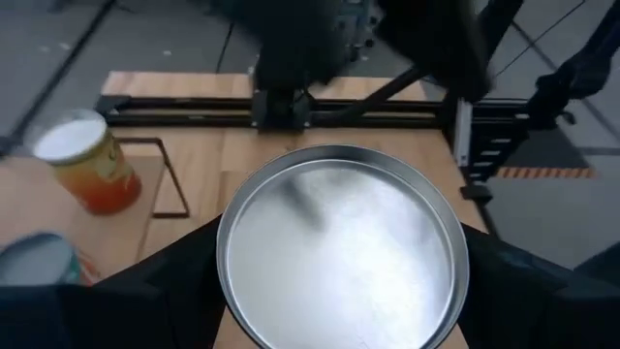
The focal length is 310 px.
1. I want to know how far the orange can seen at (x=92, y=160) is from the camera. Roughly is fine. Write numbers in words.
thirty centimetres
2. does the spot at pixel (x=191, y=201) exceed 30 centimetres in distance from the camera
yes
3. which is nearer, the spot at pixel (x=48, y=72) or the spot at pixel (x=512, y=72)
the spot at pixel (x=48, y=72)
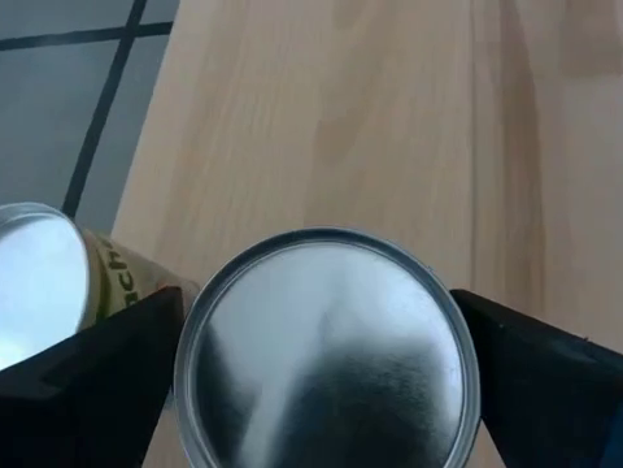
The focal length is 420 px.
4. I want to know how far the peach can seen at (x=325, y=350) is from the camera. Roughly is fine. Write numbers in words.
nine centimetres
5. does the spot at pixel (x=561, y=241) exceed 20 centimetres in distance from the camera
yes
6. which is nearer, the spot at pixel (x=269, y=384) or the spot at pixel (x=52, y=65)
the spot at pixel (x=269, y=384)
